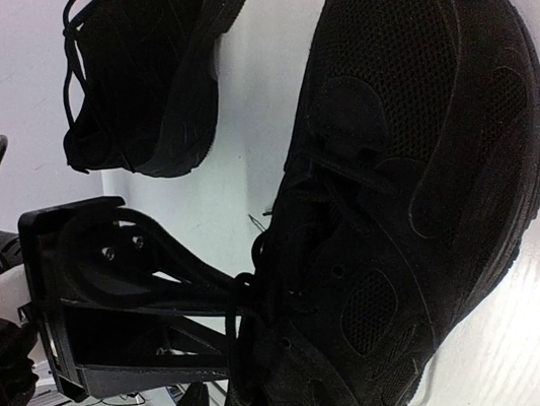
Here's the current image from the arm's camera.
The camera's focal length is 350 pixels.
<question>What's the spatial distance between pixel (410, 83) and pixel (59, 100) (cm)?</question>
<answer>60.4 cm.</answer>
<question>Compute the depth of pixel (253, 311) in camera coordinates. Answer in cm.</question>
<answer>12.2 cm.</answer>
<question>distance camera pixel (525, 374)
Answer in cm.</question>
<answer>12.8 cm.</answer>
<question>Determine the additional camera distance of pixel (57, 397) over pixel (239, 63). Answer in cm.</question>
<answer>38.5 cm.</answer>
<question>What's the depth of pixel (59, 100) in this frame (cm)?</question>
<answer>51.5 cm.</answer>
